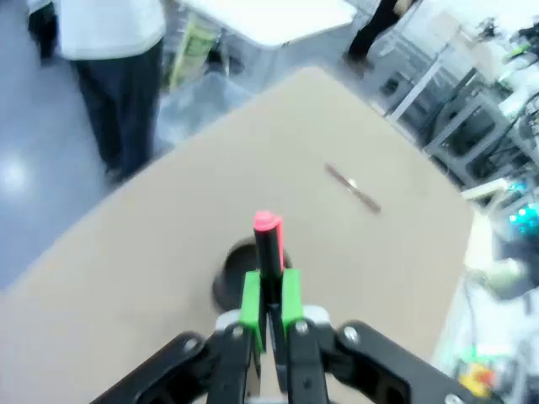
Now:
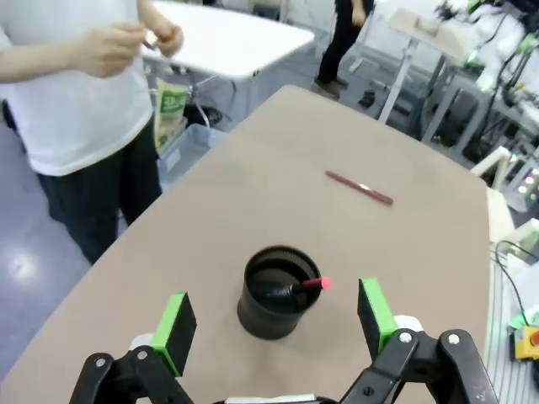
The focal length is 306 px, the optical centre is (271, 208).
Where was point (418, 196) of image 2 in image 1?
[406, 209]
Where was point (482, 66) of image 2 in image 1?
[509, 92]
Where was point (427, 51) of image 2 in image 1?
[460, 60]
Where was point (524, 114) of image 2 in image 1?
[535, 149]
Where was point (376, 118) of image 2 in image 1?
[393, 109]
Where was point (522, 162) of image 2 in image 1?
[520, 195]
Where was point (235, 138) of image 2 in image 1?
[247, 111]
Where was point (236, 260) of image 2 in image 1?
[222, 232]
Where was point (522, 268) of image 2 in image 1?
[487, 301]
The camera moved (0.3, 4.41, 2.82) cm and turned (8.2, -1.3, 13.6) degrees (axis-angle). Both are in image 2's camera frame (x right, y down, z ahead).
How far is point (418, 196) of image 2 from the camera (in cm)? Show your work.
Same point in image 1: (406, 209)
Lens distortion: too large to triangulate
Depth by eye ≈ 58.4 cm
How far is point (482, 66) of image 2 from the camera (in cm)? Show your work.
Same point in image 1: (509, 92)
Lens distortion: too large to triangulate
Depth by eye ≈ 201.7 cm
